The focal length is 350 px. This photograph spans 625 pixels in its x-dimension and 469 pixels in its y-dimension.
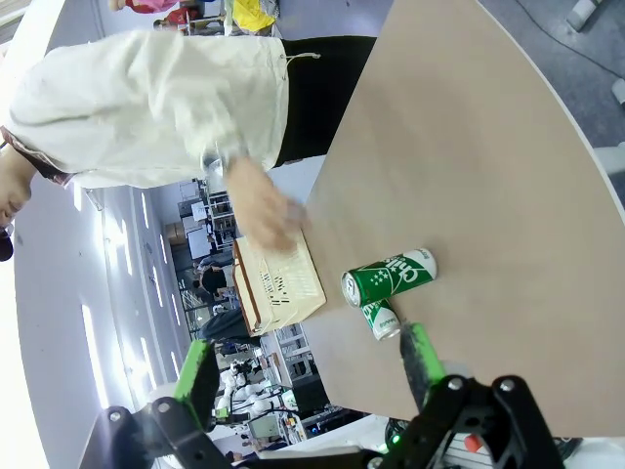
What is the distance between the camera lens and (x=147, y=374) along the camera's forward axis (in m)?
4.525

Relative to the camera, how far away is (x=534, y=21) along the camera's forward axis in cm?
92.1

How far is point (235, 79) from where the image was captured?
645mm

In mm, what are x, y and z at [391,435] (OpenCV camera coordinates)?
(244, 606, 976)

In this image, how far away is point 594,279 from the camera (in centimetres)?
25.8

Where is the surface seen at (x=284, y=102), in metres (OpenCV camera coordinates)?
(-0.060, -0.293, 0.706)

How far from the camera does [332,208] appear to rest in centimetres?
80.8

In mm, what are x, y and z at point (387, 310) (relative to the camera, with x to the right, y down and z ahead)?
(135, 126, 631)

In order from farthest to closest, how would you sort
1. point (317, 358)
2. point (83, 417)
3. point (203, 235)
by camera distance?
point (203, 235) → point (83, 417) → point (317, 358)

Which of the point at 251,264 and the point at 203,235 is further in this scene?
the point at 203,235

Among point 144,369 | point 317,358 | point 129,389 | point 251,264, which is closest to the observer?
point 251,264

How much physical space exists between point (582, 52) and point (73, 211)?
4.363 meters

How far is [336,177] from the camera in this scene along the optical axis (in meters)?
0.746

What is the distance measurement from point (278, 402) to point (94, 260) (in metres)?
2.701

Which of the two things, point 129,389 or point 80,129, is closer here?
point 80,129

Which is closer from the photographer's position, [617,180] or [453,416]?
[453,416]

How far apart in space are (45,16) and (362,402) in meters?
4.661

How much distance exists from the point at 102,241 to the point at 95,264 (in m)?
0.497

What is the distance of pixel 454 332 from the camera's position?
486 mm

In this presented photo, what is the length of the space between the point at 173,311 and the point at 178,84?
5.086m

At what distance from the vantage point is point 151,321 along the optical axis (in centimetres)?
488.1

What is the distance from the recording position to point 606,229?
0.237m

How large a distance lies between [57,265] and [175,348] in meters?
2.713
